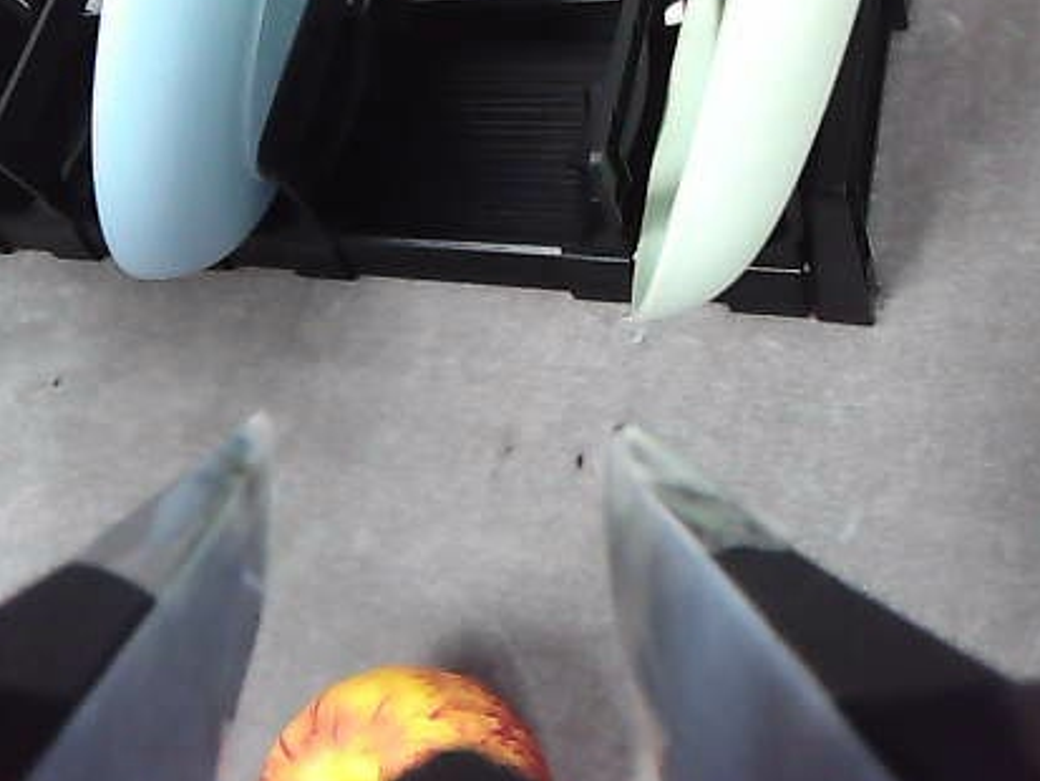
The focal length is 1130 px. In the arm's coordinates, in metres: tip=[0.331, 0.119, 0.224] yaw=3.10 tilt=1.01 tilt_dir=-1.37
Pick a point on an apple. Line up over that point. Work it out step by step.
Apple: at (378, 721)
Where the gripper would land: (716, 764)
Error right in the picture ≈ -0.069 m
Error up in the picture ≈ 0.002 m
Picture right, in the arm's axes = (cos(yaw), sin(yaw)) = (cos(3.10), sin(3.10)) = (-0.999, 0.042)
Picture up, in the arm's axes = (-sin(yaw), cos(yaw)) = (-0.042, -0.999)
Move = error right × picture right + error up × picture up = -0.069 × (-0.999, 0.042) + 0.002 × (-0.042, -0.999) = (0.069, -0.005) m
New position = tip + move = (0.331, 0.119) + (0.069, -0.005) = (0.400, 0.114) m
Length of the move = √(0.069² + (-0.005)²) = 0.069 m
Lined up already (within 0.02 m)? 0.069 ≥ 0.02, so no
